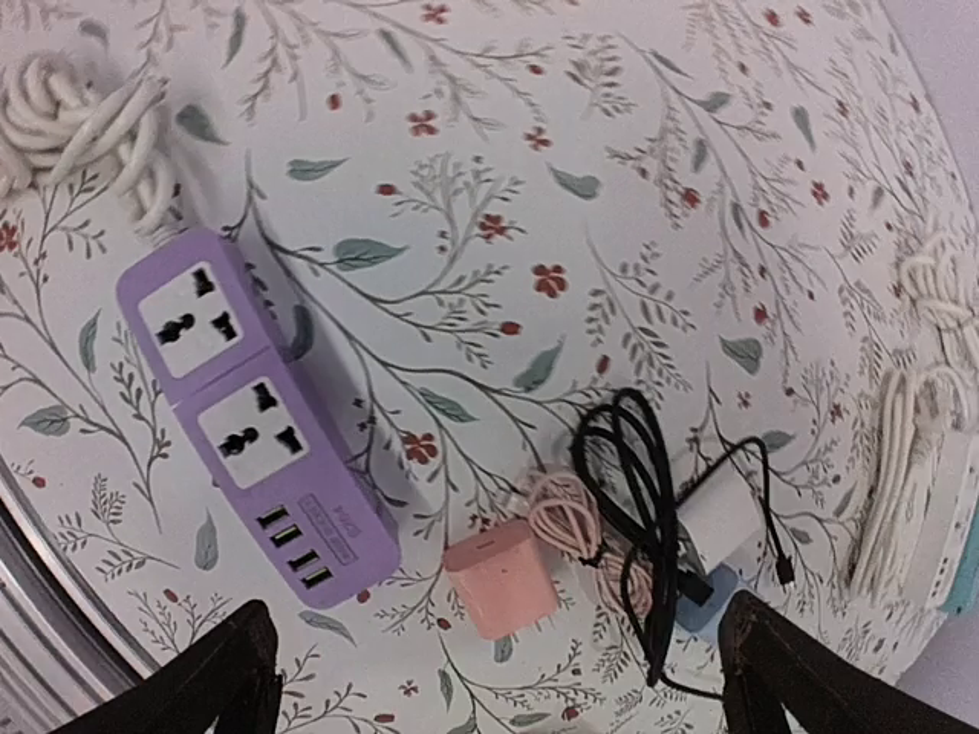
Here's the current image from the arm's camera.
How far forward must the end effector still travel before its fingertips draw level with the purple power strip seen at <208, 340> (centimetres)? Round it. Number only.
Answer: 10
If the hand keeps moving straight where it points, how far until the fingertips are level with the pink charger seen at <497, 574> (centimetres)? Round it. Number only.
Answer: 9
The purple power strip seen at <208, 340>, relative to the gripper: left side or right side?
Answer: left
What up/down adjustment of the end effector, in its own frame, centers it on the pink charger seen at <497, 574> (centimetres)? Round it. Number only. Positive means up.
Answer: -8
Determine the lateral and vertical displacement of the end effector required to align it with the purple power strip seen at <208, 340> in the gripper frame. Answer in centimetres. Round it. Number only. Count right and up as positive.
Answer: [-11, 2]
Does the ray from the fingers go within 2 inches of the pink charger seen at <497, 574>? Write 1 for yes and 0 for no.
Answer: 0
